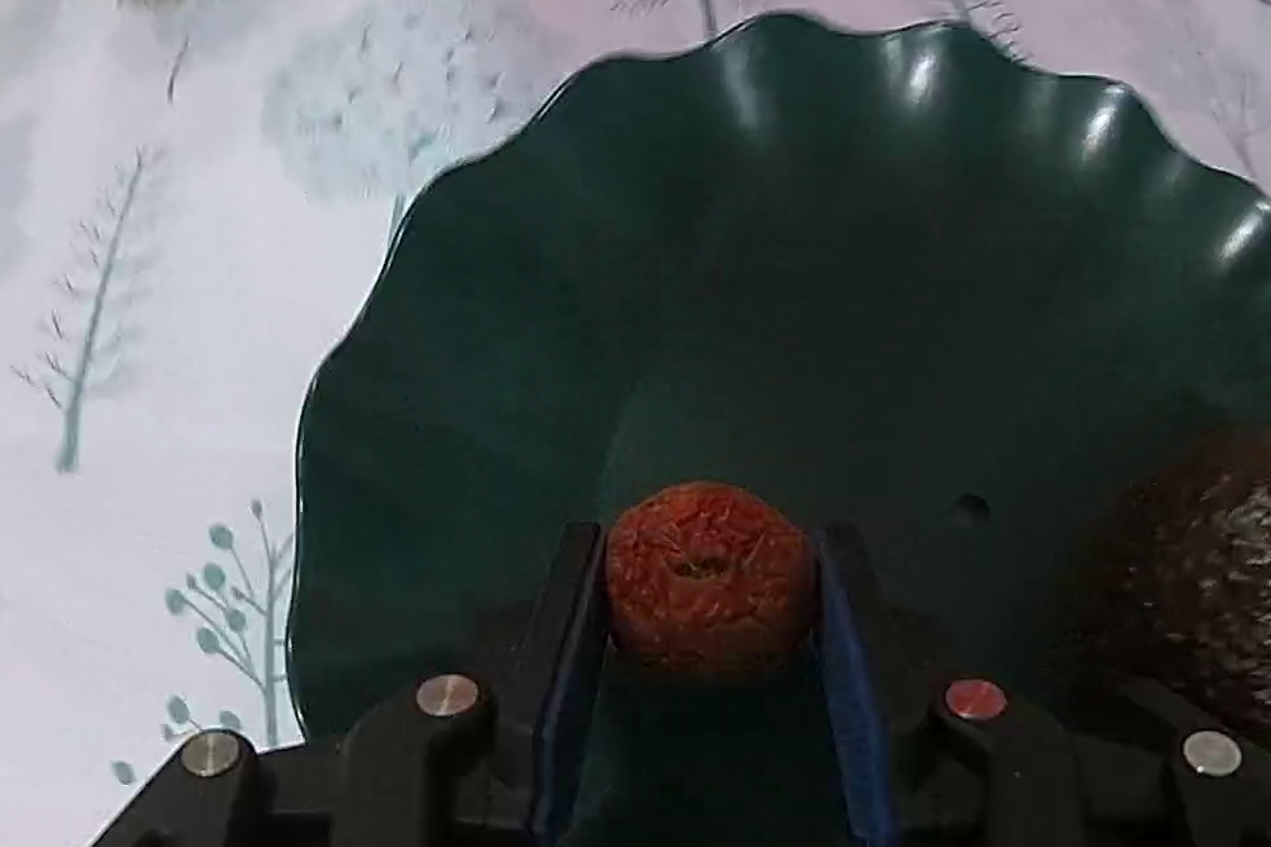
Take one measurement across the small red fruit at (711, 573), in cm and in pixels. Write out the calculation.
Actual span ≈ 2.8 cm
Opposite edges: (711, 481), (711, 676)
Span in pixels = 676 - 481 = 195 px
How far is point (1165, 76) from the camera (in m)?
0.229
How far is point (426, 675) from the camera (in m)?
0.116
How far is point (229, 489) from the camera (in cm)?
14.3
